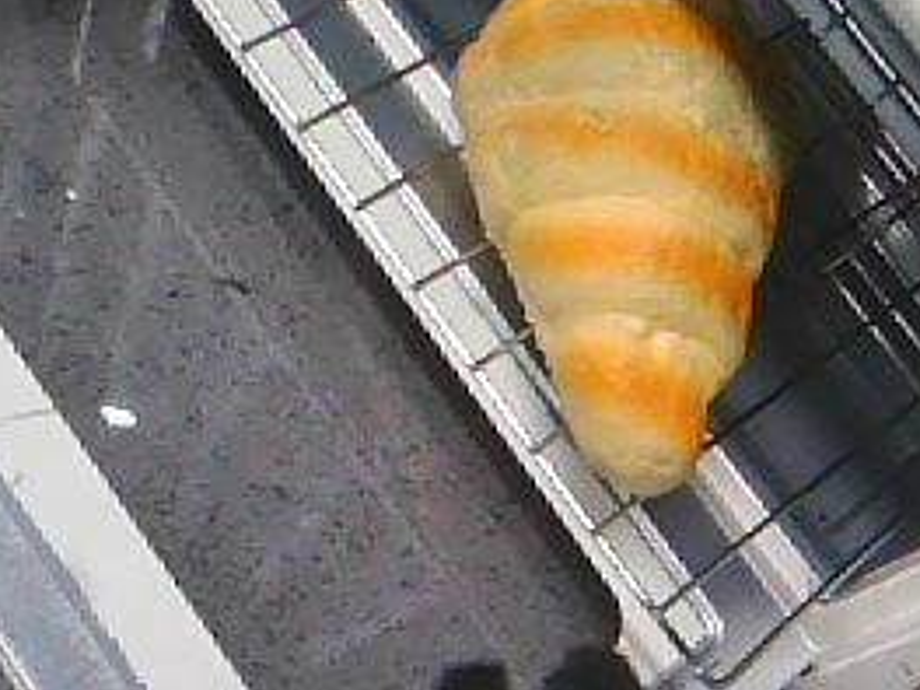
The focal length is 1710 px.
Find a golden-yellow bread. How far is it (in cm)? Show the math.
Pixel: (620, 103)
Endpoints: (495, 242), (782, 121)
Size in pixels = sqrt((782 - 495)^2 + (242 - 121)^2) = 311 px
Actual size: about 7.2 cm
Depth = focal length * actual size / size in pixels = 1710 * 7.2 / 311 = 39.6 cm
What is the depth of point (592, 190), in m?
0.383
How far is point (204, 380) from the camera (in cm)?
44.1
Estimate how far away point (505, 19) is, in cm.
40.2
